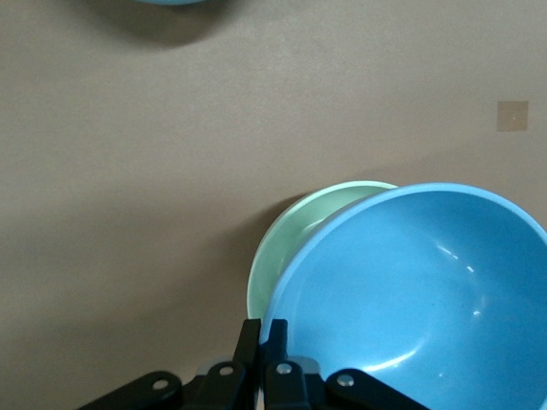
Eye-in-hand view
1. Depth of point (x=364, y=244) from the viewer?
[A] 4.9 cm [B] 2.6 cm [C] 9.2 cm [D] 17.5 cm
[D]
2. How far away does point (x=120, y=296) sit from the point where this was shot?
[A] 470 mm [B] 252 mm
[B]
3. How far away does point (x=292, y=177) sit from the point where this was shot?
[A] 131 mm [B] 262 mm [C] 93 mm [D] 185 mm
[B]
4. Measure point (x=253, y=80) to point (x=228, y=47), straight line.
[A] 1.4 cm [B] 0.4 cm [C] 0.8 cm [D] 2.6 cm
[D]
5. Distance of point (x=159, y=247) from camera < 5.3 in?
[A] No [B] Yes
[A]
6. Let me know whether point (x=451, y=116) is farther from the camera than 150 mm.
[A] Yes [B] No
[A]
